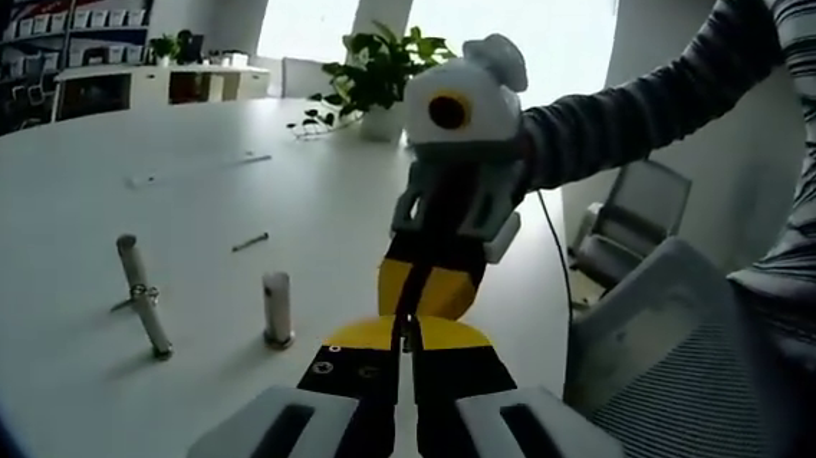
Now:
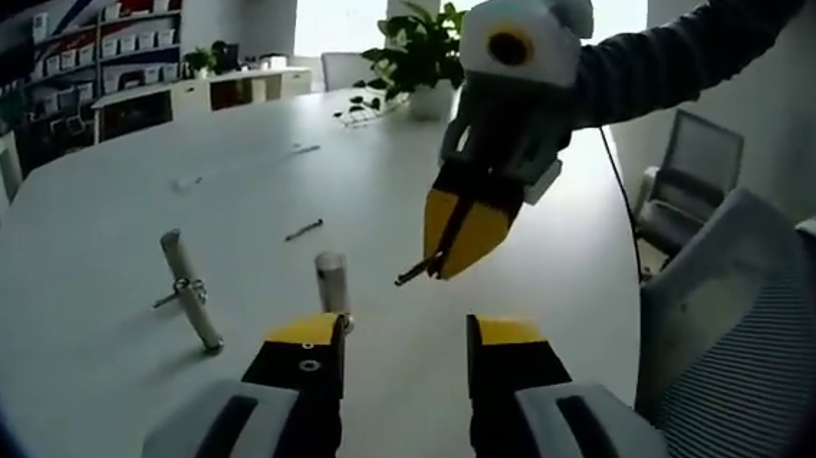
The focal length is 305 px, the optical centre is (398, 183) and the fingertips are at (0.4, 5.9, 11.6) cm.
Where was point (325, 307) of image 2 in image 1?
[269, 323]
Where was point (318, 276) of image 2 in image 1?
[264, 293]
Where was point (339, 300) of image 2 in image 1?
[282, 317]
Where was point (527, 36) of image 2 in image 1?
[466, 99]
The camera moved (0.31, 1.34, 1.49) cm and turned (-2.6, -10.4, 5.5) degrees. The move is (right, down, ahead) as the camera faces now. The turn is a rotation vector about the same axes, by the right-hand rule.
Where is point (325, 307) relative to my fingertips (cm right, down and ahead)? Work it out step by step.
Match in image 1: (269, 323)
Lens distortion: too large to triangulate
Depth by eye ≈ 19.3 cm
Right of the camera ≈ -5.0 cm
Down from the camera ≈ 8.5 cm
Offset = (right, down, depth) − fingertips = (-5.0, 8.5, 19.3) − (0.4, 5.9, 11.6) = (-5.4, 2.6, 7.7) cm
Between the fingers? no
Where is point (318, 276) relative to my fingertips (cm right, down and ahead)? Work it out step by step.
Match in image 1: (264, 293)
Lens distortion: too large to triangulate
Depth by eye ≈ 18.2 cm
Right of the camera ≈ -5.1 cm
Down from the camera ≈ 5.9 cm
Offset = (right, down, depth) − fingertips = (-5.1, 5.9, 18.2) − (0.4, 5.9, 11.6) = (-5.5, 0.0, 6.6) cm
Between the fingers? no
